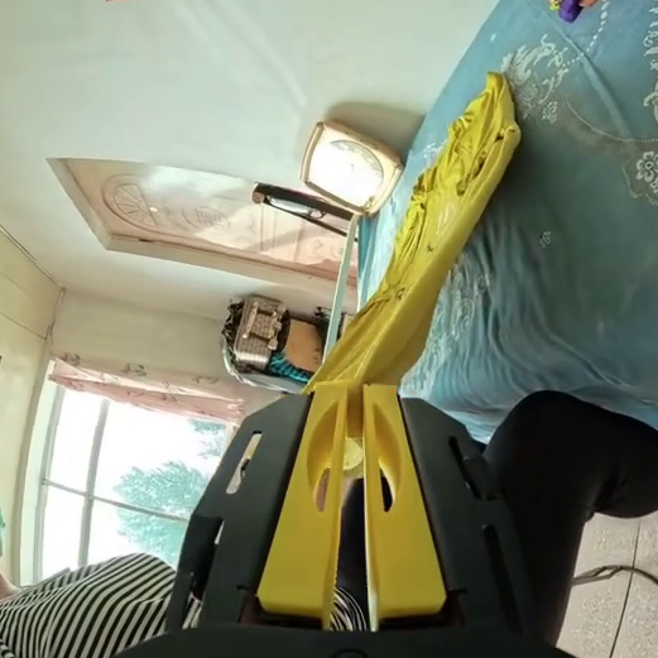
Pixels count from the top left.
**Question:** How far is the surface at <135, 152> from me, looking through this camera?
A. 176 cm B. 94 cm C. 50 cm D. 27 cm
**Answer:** A

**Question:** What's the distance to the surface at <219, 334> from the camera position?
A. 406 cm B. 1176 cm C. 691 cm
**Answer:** A

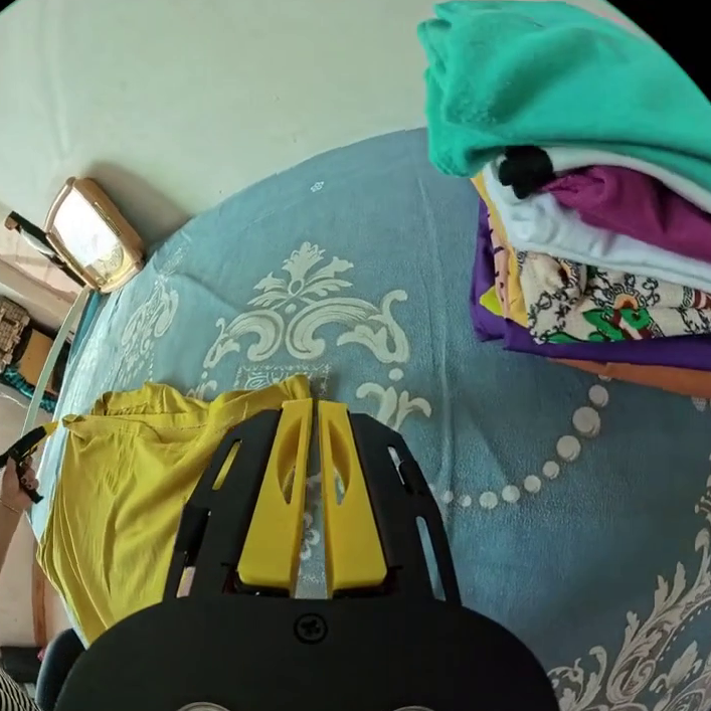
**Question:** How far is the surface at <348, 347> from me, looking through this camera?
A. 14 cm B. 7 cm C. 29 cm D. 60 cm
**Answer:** C

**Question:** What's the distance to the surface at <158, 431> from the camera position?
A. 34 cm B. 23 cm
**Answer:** A

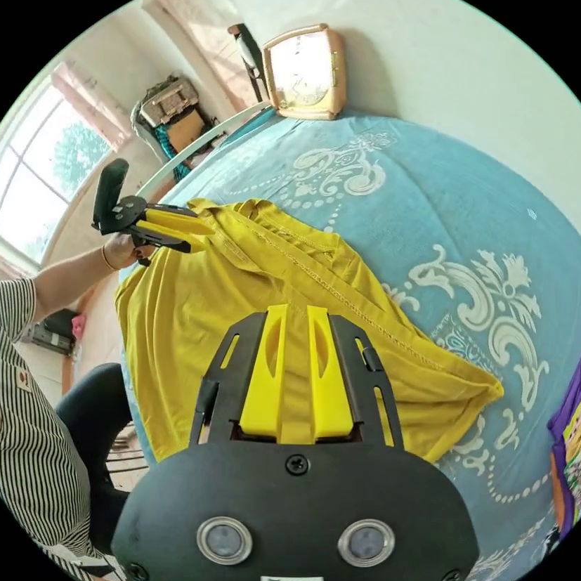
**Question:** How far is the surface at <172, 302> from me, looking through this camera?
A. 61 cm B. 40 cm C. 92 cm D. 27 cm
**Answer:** B

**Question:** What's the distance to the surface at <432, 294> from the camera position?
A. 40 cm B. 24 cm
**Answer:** B

